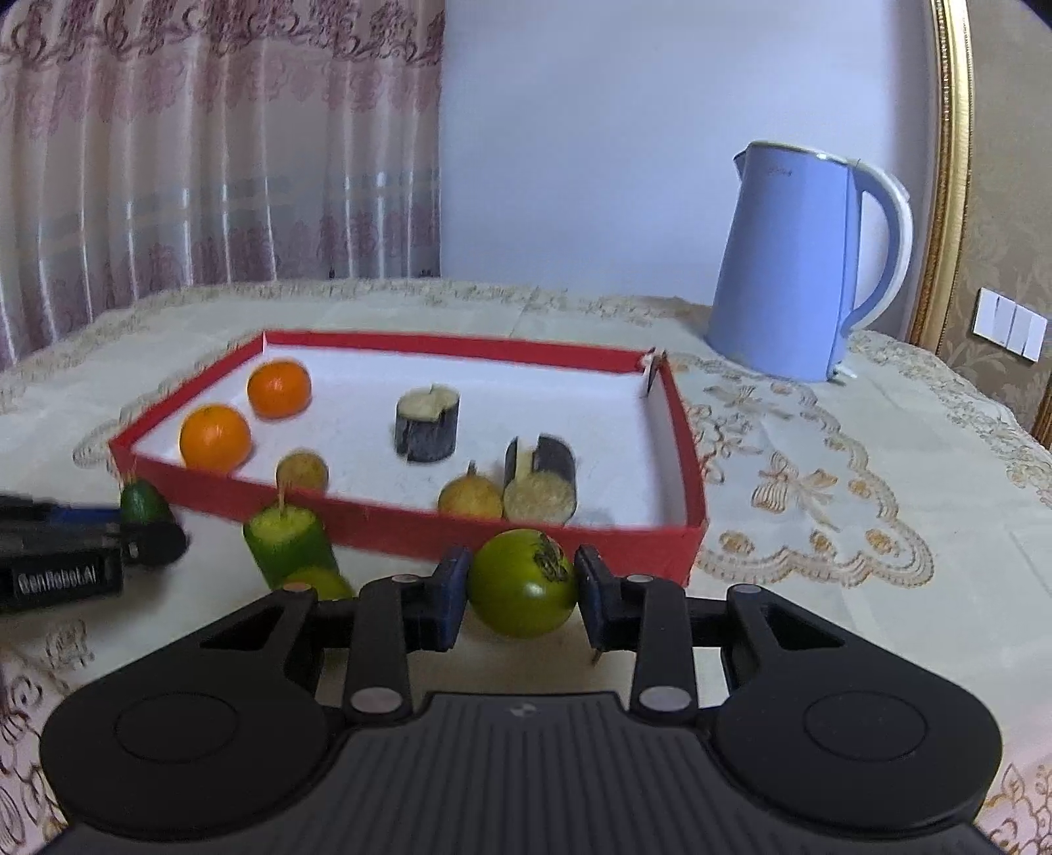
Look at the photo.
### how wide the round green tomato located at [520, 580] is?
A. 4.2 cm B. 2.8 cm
B. 2.8 cm

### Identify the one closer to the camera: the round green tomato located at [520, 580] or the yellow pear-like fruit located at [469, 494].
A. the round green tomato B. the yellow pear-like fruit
A. the round green tomato

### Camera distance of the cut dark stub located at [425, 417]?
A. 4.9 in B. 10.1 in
B. 10.1 in

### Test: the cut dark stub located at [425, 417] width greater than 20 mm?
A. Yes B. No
A. Yes

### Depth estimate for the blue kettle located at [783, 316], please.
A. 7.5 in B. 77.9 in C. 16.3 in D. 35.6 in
C. 16.3 in

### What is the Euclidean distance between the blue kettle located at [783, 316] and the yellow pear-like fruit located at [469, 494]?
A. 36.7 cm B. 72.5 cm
A. 36.7 cm

